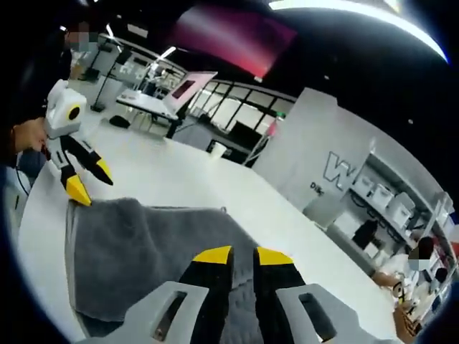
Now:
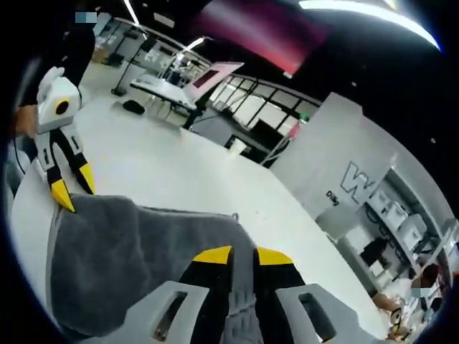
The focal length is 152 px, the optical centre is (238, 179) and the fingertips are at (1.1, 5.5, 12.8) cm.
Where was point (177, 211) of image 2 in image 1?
[175, 208]
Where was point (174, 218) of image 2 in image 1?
[174, 213]
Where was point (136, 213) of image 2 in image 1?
[143, 210]
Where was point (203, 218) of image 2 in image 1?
[198, 212]
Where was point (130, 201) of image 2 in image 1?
[136, 201]
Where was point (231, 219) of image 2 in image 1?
[220, 211]
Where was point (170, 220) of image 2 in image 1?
[171, 214]
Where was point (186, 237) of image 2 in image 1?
[186, 228]
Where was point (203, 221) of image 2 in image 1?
[197, 215]
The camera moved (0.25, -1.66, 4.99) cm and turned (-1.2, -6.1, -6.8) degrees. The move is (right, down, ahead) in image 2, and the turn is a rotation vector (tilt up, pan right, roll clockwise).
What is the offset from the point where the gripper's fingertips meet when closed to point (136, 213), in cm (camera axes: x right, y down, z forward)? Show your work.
In image 1: (143, 210)
Lens distortion: noticeable, but triangulation still works here
Without the rotation = (143, 210) rotated by (1.2, 6.1, 6.8) degrees = (162, 195)
Shift in x = 162 - 136 = 26 px
Pixels from centre = 162 - 238 = -76 px
Depth = (focal length * move right - pixels from centre * move ahead) / shift = (152 * 0.25 - (-76) * 4.99) / 26 = (38 - (-379.24)) / 26 = 417.24 / 26 = 16.0 cm
Right of the camera: about -13.1 cm
Down from the camera: about 4.4 cm
Offset = (right, down, depth) - fingertips = (-13.1, 4.4, 16.0) - (1.1, 5.5, 12.8) = (-14.2, -1.1, 3.2) cm
If I closed now, would that point be between the fingertips? no
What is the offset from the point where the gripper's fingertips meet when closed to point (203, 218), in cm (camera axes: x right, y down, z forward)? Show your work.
In image 1: (198, 212)
Lens distortion: too large to triangulate
Depth by eye: about 24.8 cm
Right of the camera: about -6.0 cm
Down from the camera: about 6.8 cm
Offset = (right, down, depth) - fingertips = (-6.0, 6.8, 24.8) - (1.1, 5.5, 12.8) = (-7.1, 1.3, 12.0) cm
If I closed now, would that point be between the fingertips? no
